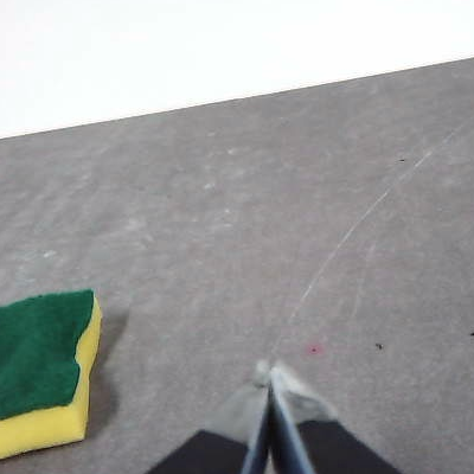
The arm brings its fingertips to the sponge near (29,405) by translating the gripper 11.7 cm left, 8.0 cm down and 10.6 cm forward.
